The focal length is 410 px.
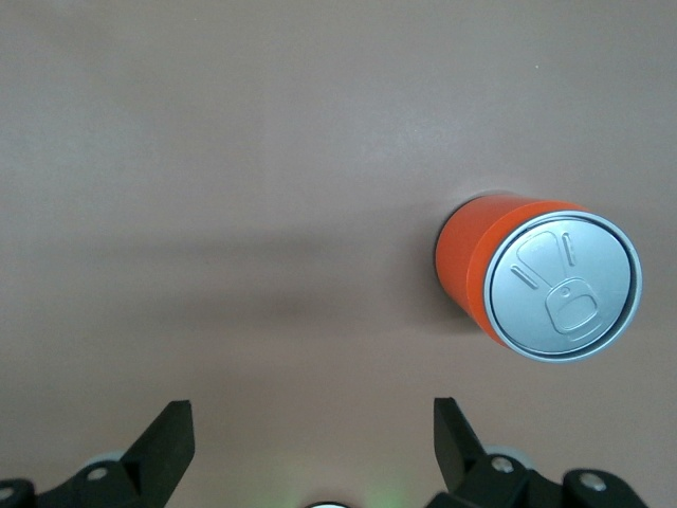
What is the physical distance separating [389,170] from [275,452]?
20.08 inches

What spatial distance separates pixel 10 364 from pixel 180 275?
337 millimetres

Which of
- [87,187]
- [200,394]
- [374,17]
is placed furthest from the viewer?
[200,394]

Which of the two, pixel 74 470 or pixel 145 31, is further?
pixel 74 470

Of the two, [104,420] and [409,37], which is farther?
[104,420]

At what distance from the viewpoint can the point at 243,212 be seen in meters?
0.63

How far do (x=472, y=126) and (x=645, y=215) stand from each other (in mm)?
300

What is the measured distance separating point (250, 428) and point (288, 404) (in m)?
0.08

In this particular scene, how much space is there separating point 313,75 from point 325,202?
0.599ft

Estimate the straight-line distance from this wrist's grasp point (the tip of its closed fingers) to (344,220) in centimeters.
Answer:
47.6

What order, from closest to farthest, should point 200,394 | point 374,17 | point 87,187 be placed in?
point 374,17
point 87,187
point 200,394

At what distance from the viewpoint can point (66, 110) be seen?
0.60m

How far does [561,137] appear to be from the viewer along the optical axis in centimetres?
59.6

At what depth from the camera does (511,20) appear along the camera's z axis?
0.57 meters

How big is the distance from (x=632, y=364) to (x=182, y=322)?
0.73 metres

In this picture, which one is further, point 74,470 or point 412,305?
point 74,470

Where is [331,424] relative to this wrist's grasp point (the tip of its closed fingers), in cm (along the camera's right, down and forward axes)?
(-0.5, 22.7, 52.7)

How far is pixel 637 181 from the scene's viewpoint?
606 millimetres

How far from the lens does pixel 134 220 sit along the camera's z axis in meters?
0.63

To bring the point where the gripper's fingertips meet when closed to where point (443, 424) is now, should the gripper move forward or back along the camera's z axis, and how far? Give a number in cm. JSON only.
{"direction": "back", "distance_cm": 2.1}

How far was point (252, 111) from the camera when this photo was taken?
0.60 metres

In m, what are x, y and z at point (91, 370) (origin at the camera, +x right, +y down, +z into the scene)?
(-0.418, 0.193, 0.680)

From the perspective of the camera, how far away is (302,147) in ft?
1.99

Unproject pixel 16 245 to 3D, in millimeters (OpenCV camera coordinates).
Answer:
(-513, -17, 640)

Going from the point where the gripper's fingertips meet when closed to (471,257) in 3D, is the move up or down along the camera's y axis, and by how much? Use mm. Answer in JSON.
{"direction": "up", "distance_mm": 57}

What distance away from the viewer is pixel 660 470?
0.69 metres

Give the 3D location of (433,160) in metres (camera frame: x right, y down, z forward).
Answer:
(0.136, -0.141, 0.606)
